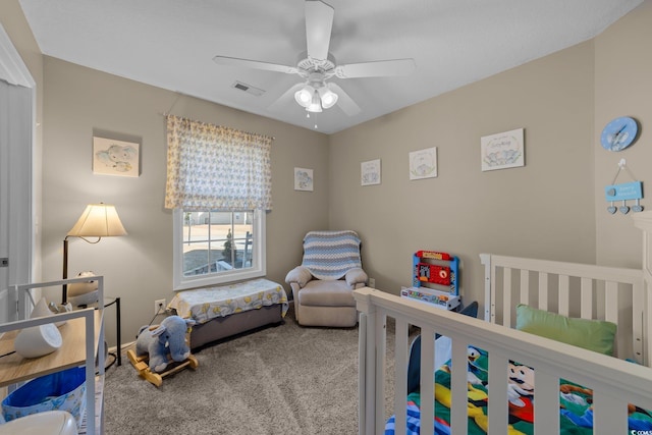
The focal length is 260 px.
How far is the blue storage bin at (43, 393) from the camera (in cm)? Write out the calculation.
Opposite edges: (2, 401), (86, 401)
True span: about 35.7 cm
Apparent span = 86 - 2 = 84 px
Depth = focal length * true span / apparent span = 260 * 35.7 / 84 = 110.5 cm
